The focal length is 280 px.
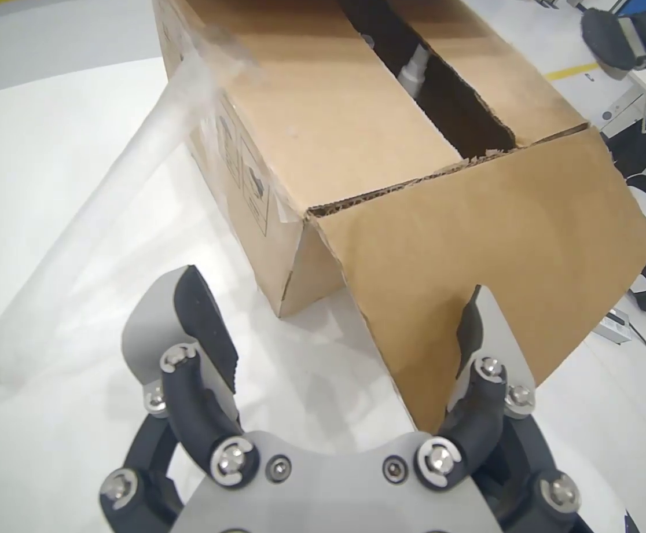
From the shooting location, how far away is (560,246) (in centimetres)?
15.0

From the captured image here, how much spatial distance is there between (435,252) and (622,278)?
152 millimetres

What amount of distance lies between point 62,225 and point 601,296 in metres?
0.421

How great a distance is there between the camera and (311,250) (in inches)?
5.87

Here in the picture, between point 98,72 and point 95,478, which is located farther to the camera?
point 98,72

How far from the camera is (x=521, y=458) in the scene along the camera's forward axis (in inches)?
2.66

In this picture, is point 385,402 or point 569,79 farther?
point 569,79

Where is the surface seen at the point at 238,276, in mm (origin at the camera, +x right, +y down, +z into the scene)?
(-80, 10, 265)

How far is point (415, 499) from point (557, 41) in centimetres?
479.5

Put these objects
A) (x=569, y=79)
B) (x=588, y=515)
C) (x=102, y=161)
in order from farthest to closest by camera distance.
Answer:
(x=569, y=79)
(x=588, y=515)
(x=102, y=161)

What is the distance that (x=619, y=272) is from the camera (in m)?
0.162

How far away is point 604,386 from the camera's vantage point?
1009 mm

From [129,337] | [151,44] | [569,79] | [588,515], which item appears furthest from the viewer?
[569,79]

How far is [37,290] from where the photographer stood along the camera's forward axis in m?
0.223

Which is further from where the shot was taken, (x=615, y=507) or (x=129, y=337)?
(x=615, y=507)

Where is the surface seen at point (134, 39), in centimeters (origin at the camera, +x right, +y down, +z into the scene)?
(-89.0, -106.8, 127.6)

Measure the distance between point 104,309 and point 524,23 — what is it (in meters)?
4.579

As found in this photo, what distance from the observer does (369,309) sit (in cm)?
11.1

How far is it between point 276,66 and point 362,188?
0.088 m

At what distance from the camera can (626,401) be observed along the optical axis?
1002mm

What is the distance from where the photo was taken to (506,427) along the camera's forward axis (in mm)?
75

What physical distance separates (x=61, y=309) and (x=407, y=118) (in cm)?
29.4

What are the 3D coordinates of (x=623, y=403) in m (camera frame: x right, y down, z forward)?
(1.276, 0.582, 0.995)
